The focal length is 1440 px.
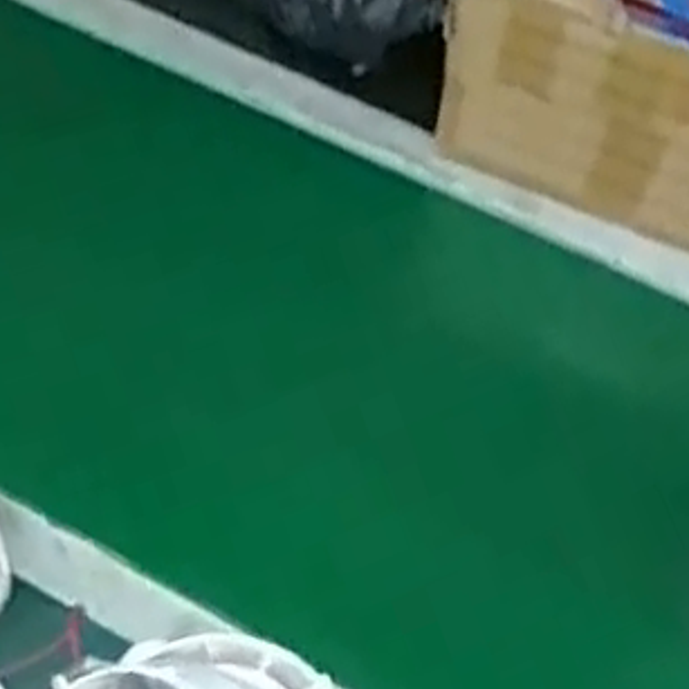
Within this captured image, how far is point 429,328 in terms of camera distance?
113.6 centimetres

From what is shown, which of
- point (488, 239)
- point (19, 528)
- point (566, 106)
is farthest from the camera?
point (488, 239)

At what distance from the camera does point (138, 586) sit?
33.64 inches

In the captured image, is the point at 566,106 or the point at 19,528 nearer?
the point at 19,528

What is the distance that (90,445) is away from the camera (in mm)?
1254

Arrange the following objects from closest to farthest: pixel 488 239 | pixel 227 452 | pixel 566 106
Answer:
1. pixel 566 106
2. pixel 488 239
3. pixel 227 452

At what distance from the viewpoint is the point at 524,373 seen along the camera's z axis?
110.7 cm

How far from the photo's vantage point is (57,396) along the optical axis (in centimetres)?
125.6

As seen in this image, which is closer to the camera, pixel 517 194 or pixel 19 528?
pixel 19 528

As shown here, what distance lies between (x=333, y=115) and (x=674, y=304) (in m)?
0.29

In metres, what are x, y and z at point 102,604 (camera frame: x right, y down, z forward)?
(-0.139, 0.150, 0.842)

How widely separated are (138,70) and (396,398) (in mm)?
341

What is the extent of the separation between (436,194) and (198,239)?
22.4 cm

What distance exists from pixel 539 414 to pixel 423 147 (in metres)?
0.22

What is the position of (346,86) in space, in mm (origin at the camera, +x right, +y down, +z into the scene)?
(2, -195, 1086)

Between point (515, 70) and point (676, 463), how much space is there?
31.5 cm

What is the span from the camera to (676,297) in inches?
40.86

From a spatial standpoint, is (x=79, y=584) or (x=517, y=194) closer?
(x=79, y=584)

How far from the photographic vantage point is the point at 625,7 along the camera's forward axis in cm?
91.5

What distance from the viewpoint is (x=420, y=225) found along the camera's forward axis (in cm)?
111.4

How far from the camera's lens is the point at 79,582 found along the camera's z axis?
2.764 ft

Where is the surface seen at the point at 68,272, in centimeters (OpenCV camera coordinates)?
(-23.7, -6.2, 124.8)

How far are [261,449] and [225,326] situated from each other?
4.23 inches
